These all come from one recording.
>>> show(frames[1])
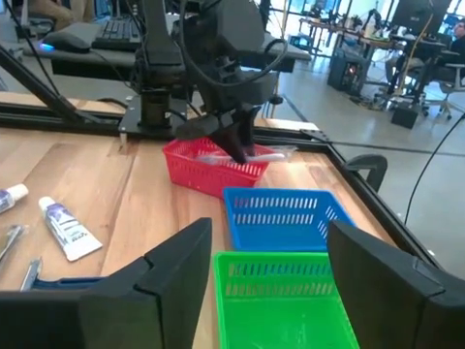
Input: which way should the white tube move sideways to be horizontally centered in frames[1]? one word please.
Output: right
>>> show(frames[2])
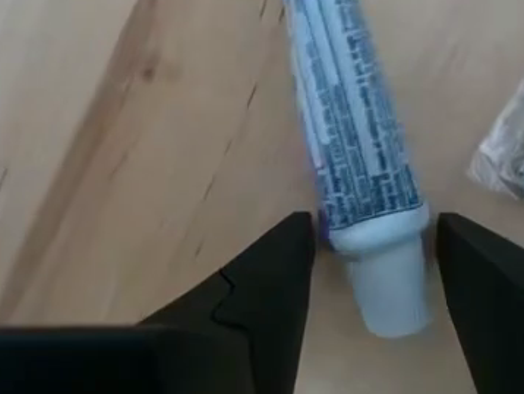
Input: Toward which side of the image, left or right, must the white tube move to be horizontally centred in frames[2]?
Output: left
